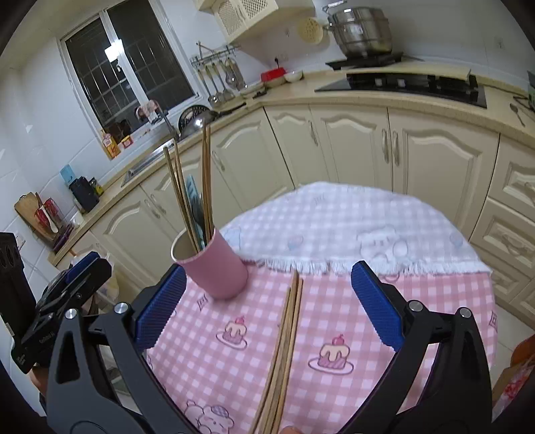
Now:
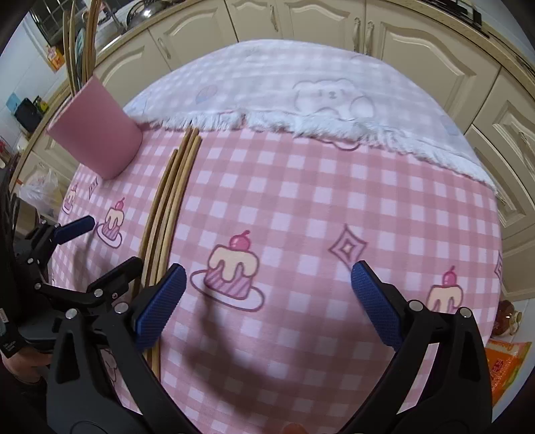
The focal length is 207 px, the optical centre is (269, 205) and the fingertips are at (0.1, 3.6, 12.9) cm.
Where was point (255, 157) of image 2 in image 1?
[341, 292]
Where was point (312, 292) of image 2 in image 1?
[378, 359]
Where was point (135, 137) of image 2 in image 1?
[244, 271]
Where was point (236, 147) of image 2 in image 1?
[328, 286]
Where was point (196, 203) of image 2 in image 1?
[307, 322]
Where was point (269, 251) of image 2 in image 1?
[354, 343]
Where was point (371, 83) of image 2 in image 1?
[404, 224]
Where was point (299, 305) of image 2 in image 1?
[372, 366]
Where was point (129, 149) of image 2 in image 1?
[241, 281]
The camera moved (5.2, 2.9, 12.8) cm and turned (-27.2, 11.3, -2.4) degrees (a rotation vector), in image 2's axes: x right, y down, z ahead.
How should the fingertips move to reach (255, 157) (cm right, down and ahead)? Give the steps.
Same point in image 1: (341, 292)
Lens distortion: too large to triangulate
Depth by eye ≈ 16.3 cm
Right of the camera = (x - centre x) × depth / focal length = (255 - 269) × 16.3 / 207 = -1.1 cm
Down from the camera = (y - centre y) × depth / focal length = (157 - 205) × 16.3 / 207 = -3.8 cm
Offset = (right, down, depth) - fingertips = (-1.1, -3.8, 16.3) - (0.1, 3.6, 12.9) = (-1.2, -7.4, 3.4) cm
Would closing now pinch that exact spot? no
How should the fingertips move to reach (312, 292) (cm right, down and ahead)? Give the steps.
Same point in image 1: (378, 359)
Lens distortion: too large to triangulate
Depth by eye ≈ 11.6 cm
Right of the camera ≈ 2.6 cm
Down from the camera ≈ 5.3 cm
Offset = (right, down, depth) - fingertips = (2.6, 5.3, 11.6) - (0.1, 3.6, 12.9) = (2.5, 1.7, -1.3) cm
Would closing now pinch that exact spot? maybe
